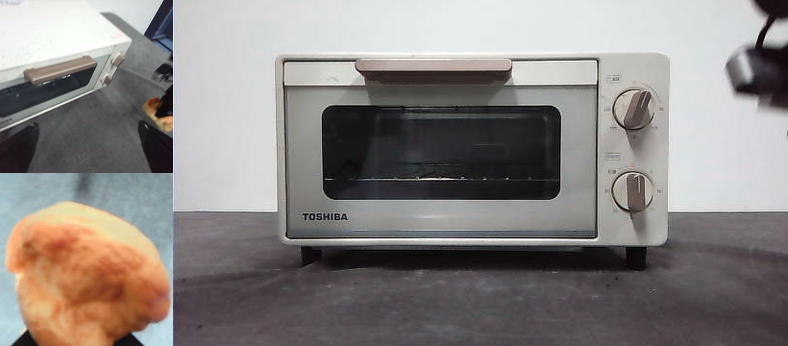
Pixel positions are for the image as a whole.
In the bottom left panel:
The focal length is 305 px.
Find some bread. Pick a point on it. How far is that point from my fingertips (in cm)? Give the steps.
Where the fingertips would meet: at (77, 315), depth ≈ 12.3 cm
Bread: at (87, 288), depth ≈ 7.9 cm
Ahead = object depth - fingertip depth = 7.9 - 12.3 = -4.4 cm
Right of the fingertips ≈ 0.2 cm
Down from the fingertips ≈ -1.8 cm
Straight-line distance = sqrt(ahead^2 + right^2 + down^2) = sqrt((-4.4)^2 + 0.2^2 + (-1.8)^2) = 4.8 cm
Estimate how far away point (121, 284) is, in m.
0.08
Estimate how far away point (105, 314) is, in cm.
8.0
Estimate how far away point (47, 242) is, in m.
0.08
